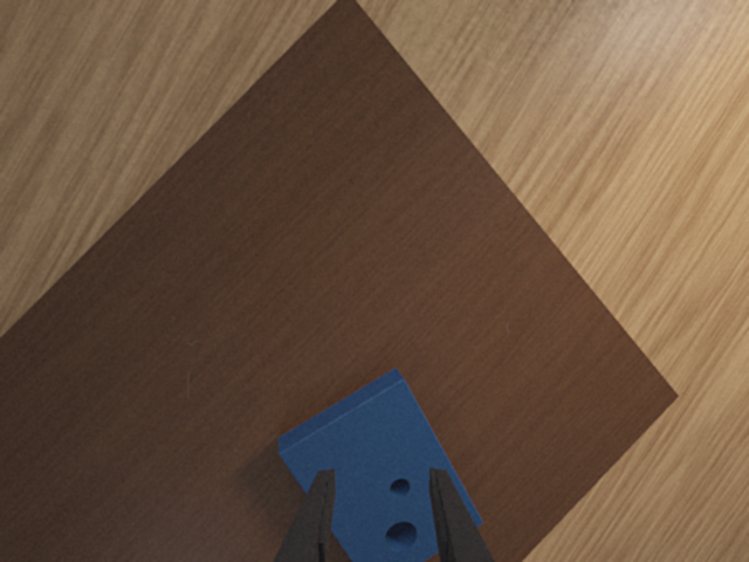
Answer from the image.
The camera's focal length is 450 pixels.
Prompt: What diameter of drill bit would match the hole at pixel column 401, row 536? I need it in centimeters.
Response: 1.8 cm

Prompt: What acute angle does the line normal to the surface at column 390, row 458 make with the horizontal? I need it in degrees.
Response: 90 degrees

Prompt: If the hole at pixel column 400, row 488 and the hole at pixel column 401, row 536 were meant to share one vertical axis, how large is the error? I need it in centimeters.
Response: 2.9 cm

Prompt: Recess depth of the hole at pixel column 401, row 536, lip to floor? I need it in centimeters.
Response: 1.2 cm

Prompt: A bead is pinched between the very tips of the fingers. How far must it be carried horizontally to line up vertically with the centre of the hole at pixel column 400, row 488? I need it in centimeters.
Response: 9.0 cm

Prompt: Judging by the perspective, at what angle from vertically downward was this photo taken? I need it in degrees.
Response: 16 degrees

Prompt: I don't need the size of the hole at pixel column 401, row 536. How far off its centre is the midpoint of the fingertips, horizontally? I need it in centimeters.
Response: 11.7 cm

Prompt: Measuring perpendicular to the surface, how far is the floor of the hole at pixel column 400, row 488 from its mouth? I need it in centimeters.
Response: 1.0 cm

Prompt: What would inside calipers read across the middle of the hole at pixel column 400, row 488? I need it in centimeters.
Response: 1.1 cm

